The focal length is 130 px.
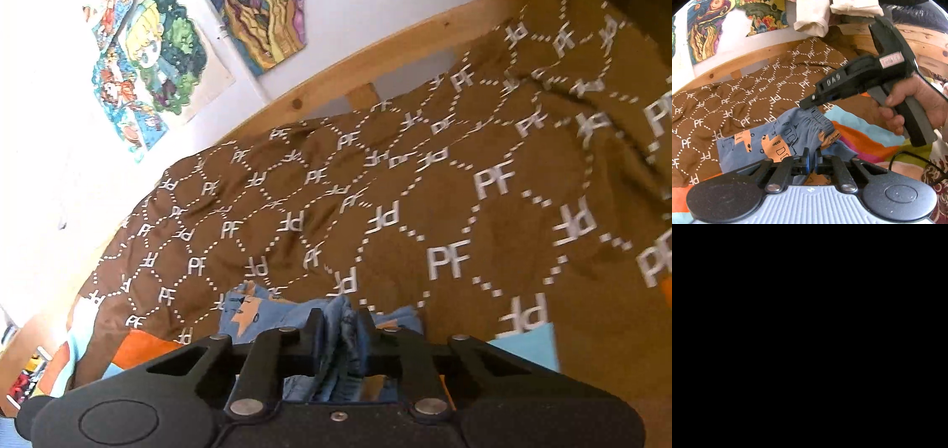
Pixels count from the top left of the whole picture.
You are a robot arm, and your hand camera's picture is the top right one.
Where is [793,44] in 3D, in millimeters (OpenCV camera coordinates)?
(-89, -377, 551)

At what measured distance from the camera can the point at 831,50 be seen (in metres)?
0.408

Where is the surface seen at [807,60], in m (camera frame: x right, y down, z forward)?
(-0.015, -0.236, 0.465)

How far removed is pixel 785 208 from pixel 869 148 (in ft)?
0.663

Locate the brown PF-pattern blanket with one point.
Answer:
[741,96]

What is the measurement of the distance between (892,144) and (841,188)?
0.199 m

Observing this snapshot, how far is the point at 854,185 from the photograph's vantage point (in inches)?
2.44

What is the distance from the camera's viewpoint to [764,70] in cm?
49.4

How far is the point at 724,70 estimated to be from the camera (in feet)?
1.370

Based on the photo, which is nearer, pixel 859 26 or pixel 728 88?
pixel 728 88

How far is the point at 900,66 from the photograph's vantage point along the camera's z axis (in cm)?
11.0

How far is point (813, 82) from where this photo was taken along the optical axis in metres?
0.377

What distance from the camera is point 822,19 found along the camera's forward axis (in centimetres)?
32.3

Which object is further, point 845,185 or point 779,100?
point 779,100

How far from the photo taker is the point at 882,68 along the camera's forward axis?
120mm

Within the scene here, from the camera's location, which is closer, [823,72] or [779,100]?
[779,100]

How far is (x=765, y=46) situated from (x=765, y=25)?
0.389ft

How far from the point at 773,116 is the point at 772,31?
51.1 centimetres
